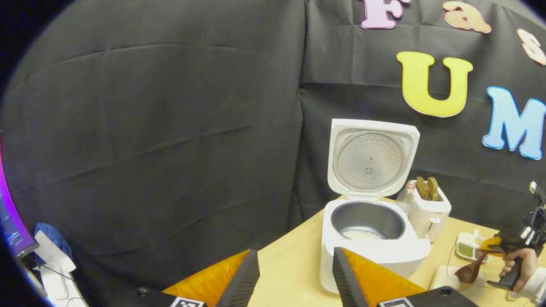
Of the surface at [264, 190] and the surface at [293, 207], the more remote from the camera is the surface at [293, 207].
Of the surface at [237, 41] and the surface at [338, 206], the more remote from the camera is the surface at [237, 41].
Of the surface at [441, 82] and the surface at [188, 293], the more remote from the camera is the surface at [441, 82].
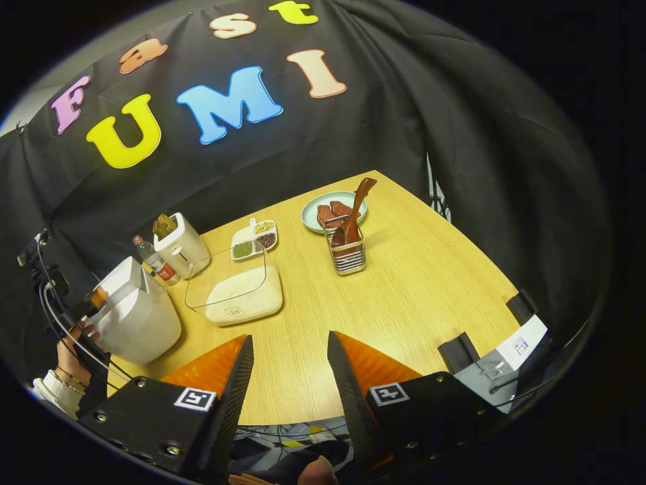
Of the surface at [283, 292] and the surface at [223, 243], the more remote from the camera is the surface at [223, 243].
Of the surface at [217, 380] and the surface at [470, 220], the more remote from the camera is the surface at [470, 220].
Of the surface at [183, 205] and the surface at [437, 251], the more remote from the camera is the surface at [183, 205].
